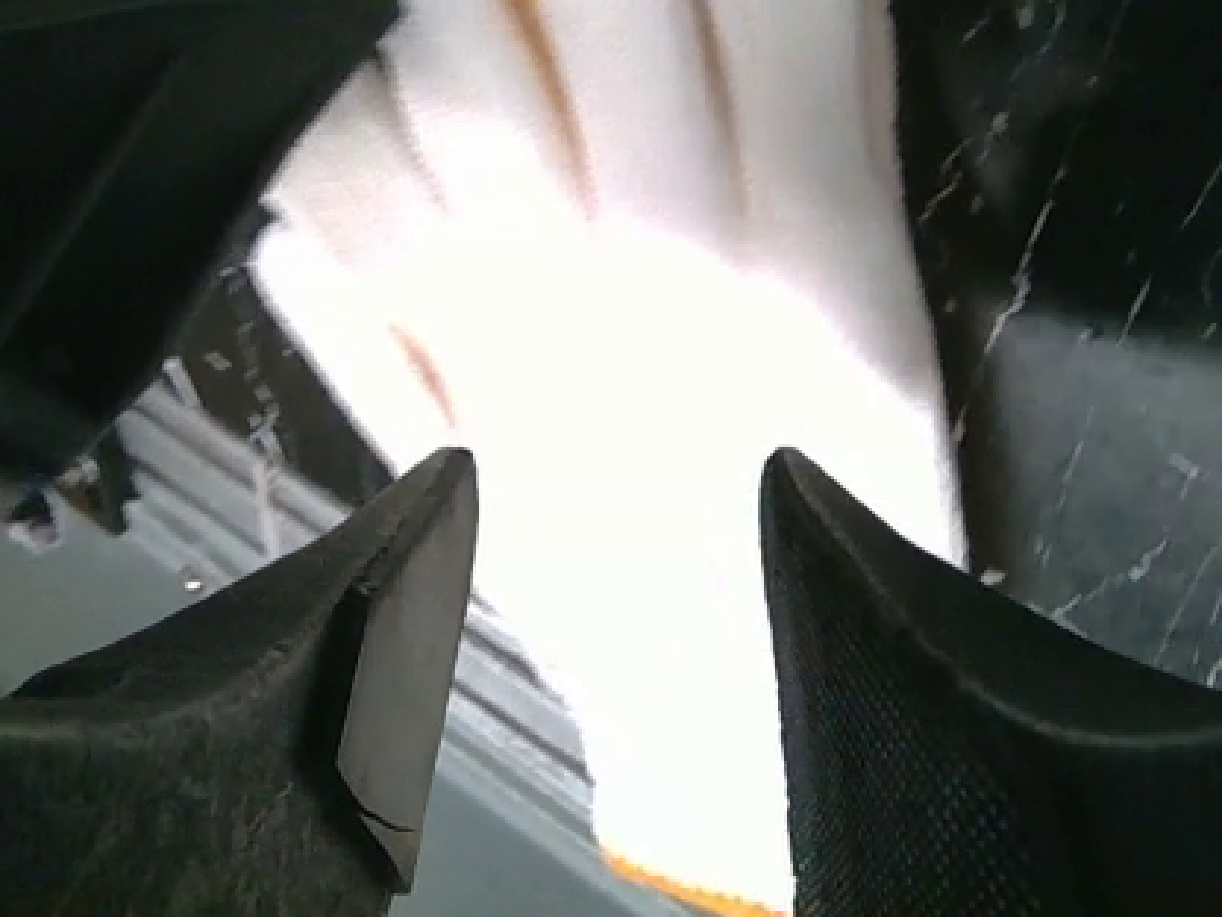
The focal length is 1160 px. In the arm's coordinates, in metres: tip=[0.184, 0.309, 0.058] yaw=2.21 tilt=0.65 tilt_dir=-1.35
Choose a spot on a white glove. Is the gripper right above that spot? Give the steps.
White glove: pixel (591, 245)
Going straight down, the gripper lands at: (739, 359)
Error right in the picture ~ -0.028 m
Error up in the picture ~ 0.009 m
Picture right, in the arm's axes = (cos(yaw), sin(yaw)) = (cos(2.21), sin(2.21)) = (-0.597, 0.803)
Picture up, in the arm's axes = (-sin(yaw), cos(yaw)) = (-0.803, -0.597)
Move = error right * picture right + error up * picture up = -0.028 * (-0.597, 0.803) + 0.009 * (-0.803, -0.597) = (0.009, -0.028) m
New position = tip + move = (0.184, 0.309) + (0.009, -0.028) = (0.193, 0.281) m
Distance to move = sqrt(0.009**2 + (-0.028)**2) = 0.029 m
Lined up (within 0.02 m)? 0.029 >= 0.02, so no
